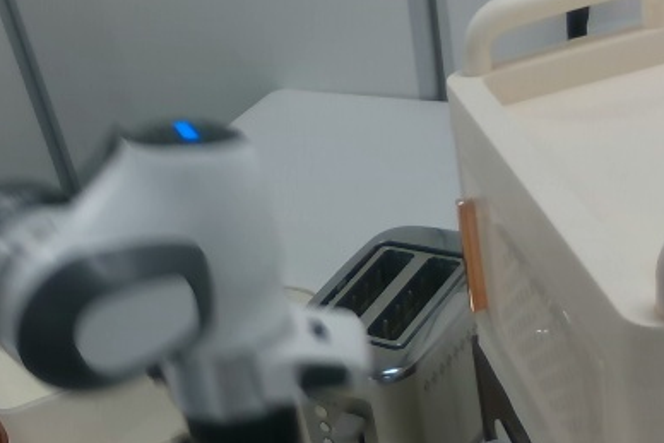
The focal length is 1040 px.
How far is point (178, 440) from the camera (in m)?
0.74
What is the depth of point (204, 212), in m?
0.57
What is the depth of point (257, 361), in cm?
61.8
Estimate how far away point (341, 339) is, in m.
0.64
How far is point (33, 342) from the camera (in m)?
0.54
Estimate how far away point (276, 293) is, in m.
0.63
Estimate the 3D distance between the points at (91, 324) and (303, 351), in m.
0.14
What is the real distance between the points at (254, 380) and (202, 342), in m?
0.04
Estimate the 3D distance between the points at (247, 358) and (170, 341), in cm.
6.8
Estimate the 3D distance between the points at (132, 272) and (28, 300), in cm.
5.5
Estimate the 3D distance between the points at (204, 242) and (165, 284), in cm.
3.9
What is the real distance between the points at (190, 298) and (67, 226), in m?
0.08
